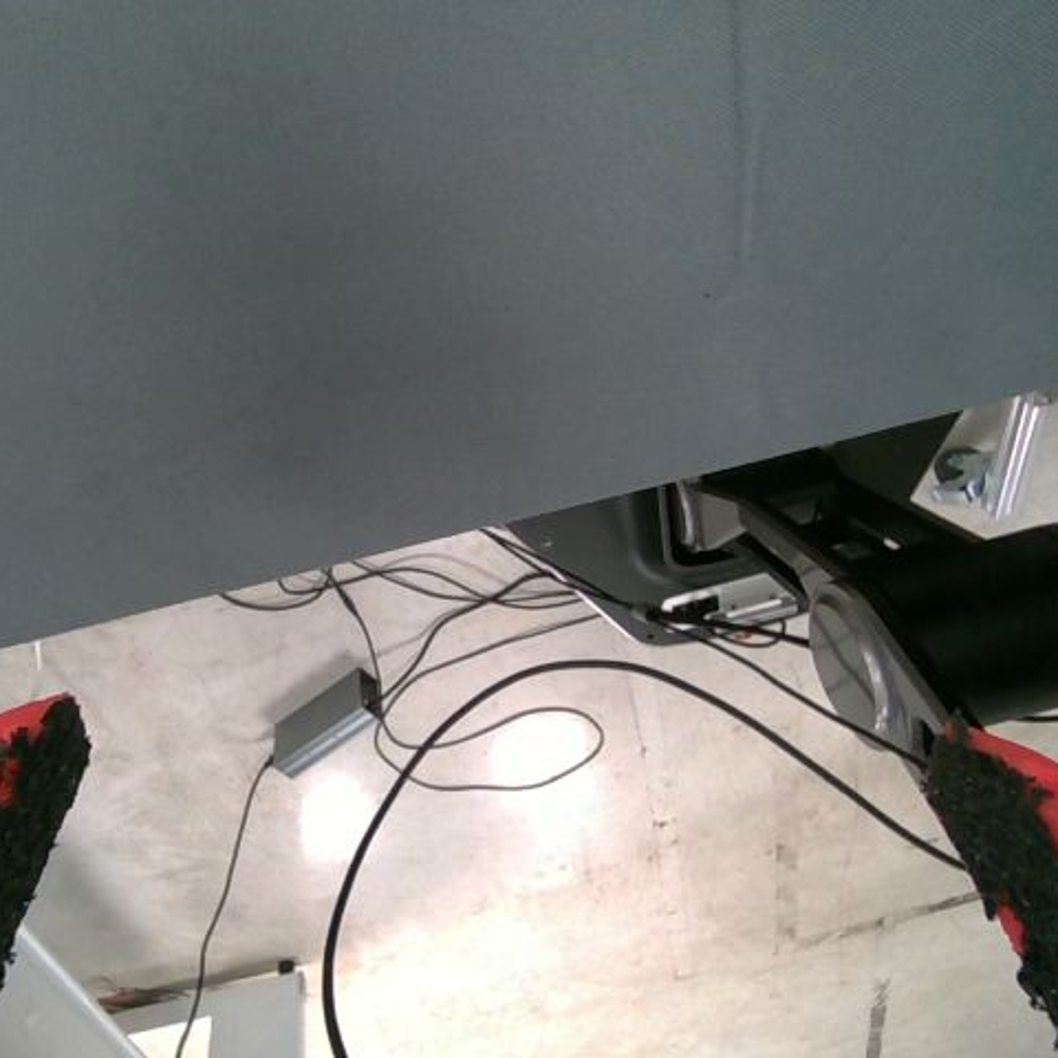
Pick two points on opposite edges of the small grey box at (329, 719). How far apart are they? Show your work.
Physical size ≈ 22.1 cm
Opposite edges: (274, 758), (375, 687)
Size in pixels = √((375 − 274)² + (758 − 687)²) = 123 px
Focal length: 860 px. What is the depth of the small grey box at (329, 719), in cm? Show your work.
Depth = focal length × physical size ÷ size in pixels = 860 × 22.1 ÷ 123 = 154.5 cm
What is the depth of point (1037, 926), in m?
0.077
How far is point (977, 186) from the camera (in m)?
0.252
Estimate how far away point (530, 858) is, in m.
1.937
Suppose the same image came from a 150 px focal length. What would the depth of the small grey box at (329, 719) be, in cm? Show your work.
Depth = focal length × physical size ÷ size in pixels = 150 × 22.1 ÷ 123 = 27.0 cm
